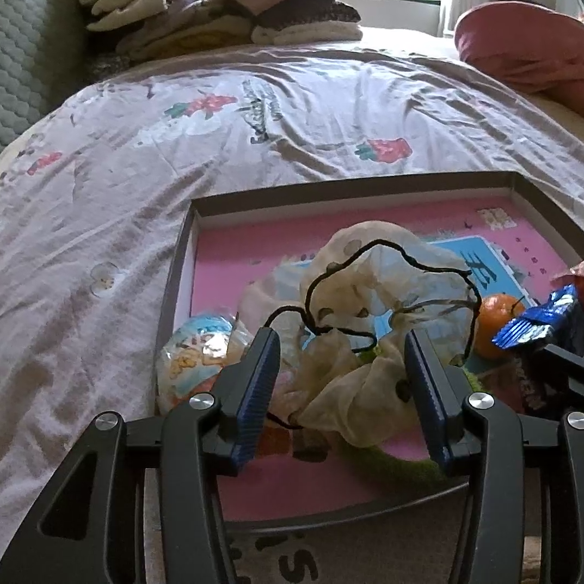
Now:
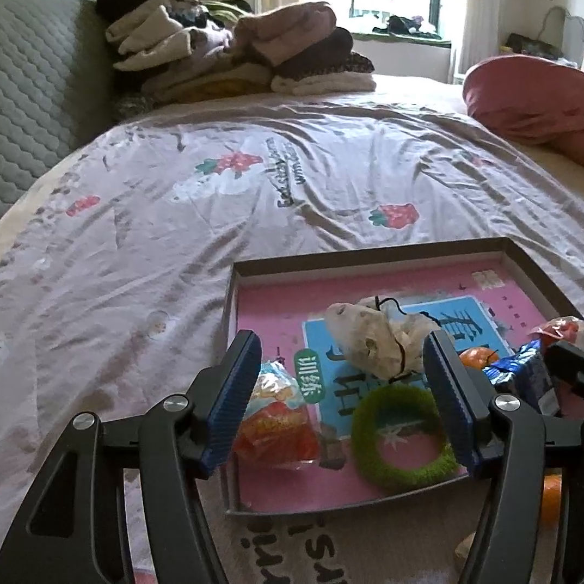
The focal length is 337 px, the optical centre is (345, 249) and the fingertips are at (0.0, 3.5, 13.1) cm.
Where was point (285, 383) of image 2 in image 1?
[239, 346]
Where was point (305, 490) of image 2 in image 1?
[274, 491]
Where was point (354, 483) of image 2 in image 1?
[340, 480]
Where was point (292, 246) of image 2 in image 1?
[265, 182]
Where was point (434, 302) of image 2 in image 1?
[436, 242]
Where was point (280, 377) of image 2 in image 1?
[232, 337]
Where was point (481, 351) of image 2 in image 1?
[503, 298]
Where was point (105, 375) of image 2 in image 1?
[41, 343]
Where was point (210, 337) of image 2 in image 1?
[163, 290]
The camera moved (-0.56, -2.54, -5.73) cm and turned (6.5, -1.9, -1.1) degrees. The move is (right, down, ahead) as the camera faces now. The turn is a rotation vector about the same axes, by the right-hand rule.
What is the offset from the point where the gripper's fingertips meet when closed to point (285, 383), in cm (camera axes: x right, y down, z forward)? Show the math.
In image 1: (239, 346)
Lens distortion: small
Without the rotation = (239, 346) rotated by (-6.5, 1.9, 1.1) degrees = (245, 386)
Shift in x = 245 - 285 = -40 px
Pixels from centre = 245 - 345 = -100 px
Depth = (focal length * move right - pixels from centre * move ahead) / shift = (337 * (-0.56) - (-100) * (-5.73)) / (-40) = (-188.72 - 573) / (-40) = -761.72 / (-40) = 19.0 cm
Right of the camera ≈ -3.6 cm
Down from the camera ≈ 8.1 cm
Offset = (right, down, depth) - fingertips = (-3.6, 8.1, 19.0) - (0.0, 3.5, 13.1) = (-3.6, 4.6, 5.9) cm
Would closing now pinch that exact spot? no
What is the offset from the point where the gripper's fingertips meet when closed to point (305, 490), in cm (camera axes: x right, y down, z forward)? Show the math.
In image 1: (274, 491)
Lens distortion: too large to triangulate
Depth ≈ 16.7 cm
Right of the camera ≈ -2.4 cm
Down from the camera ≈ 14.7 cm
Offset = (right, down, depth) - fingertips = (-2.4, 14.7, 16.7) - (0.0, 3.5, 13.1) = (-2.4, 11.2, 3.6) cm
Would closing now pinch that exact spot? no
